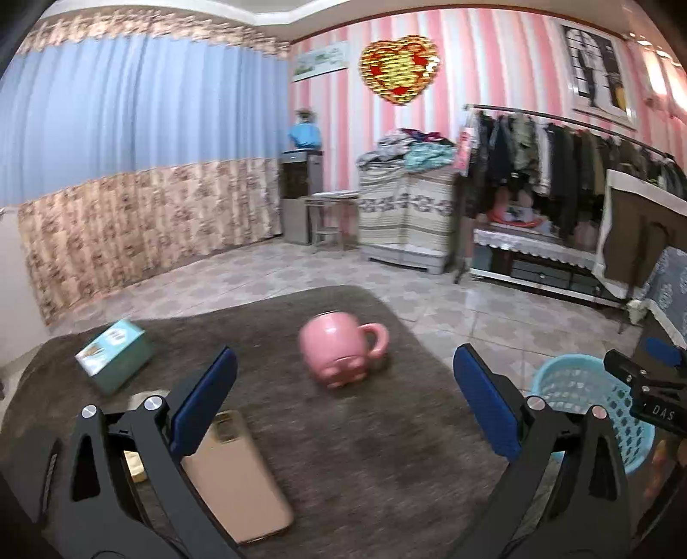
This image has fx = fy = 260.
point (536, 114) depth (from camera): 1.33 metres
the pink mug at (330, 340) ↔ the brown fuzzy table cover at (386, 465) distance: 0.15 metres
the brown fuzzy table cover at (386, 465) camera depth: 0.20 metres
